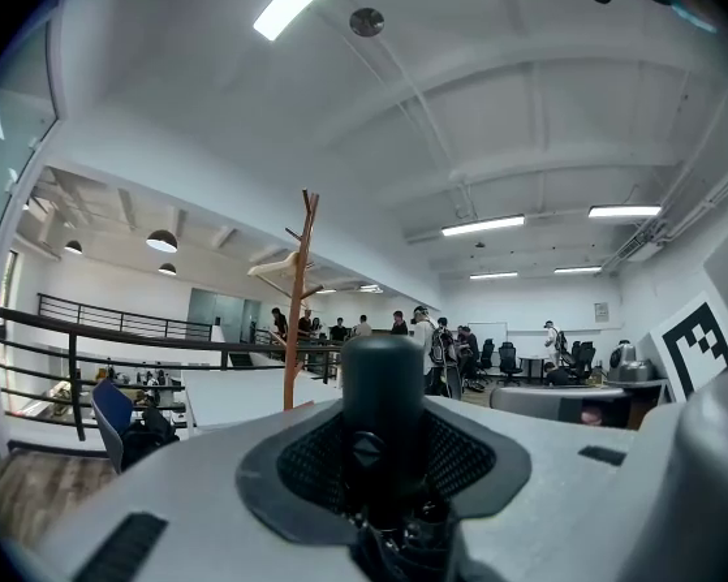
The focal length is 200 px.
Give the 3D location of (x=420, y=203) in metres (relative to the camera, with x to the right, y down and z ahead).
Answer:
(1.038, -1.667, 3.491)

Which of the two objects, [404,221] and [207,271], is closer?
[404,221]

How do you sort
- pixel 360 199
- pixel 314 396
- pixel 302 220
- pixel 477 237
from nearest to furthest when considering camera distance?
1. pixel 314 396
2. pixel 302 220
3. pixel 360 199
4. pixel 477 237

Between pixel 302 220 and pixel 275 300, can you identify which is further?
pixel 275 300

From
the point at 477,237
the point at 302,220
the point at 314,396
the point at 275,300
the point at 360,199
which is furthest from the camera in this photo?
the point at 275,300

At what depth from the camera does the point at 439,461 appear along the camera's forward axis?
2.52 inches

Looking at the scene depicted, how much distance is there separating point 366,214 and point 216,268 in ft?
16.680

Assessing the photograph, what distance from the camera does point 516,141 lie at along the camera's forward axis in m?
1.899

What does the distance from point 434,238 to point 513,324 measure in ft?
11.713

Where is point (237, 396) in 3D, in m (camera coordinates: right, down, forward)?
(-0.814, 0.656, 1.045)

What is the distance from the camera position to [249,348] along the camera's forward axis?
179.1 cm

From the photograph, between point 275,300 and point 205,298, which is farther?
point 275,300

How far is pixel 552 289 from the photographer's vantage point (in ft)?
14.250

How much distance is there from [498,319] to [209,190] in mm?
6747

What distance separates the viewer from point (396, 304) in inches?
239.97

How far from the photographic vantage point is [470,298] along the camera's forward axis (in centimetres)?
566.8

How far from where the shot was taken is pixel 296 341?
2.067 ft

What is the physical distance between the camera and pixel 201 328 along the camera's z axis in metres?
5.234

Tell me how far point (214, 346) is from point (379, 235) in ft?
10.223

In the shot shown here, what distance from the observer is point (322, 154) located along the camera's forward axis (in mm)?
2578

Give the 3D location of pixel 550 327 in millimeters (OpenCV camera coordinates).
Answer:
(4947, 912, 3919)

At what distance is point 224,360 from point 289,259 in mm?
1596

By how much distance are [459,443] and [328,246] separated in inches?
108.75
